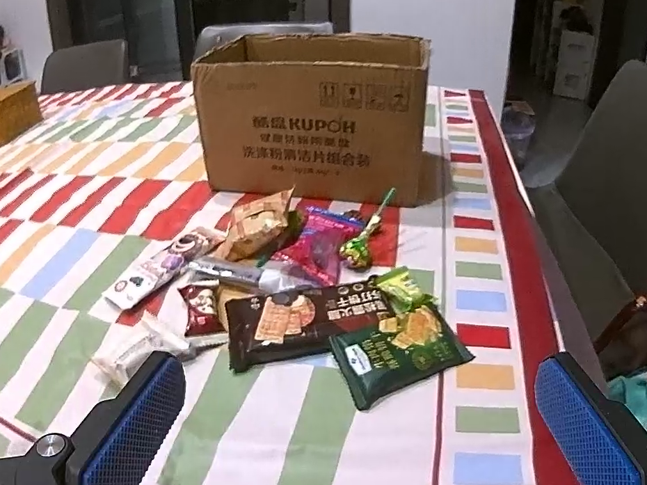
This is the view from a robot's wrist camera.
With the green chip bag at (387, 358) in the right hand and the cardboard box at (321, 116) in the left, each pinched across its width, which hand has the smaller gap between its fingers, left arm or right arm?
right arm
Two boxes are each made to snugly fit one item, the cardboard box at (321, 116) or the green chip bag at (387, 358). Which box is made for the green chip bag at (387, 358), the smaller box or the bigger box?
the smaller box
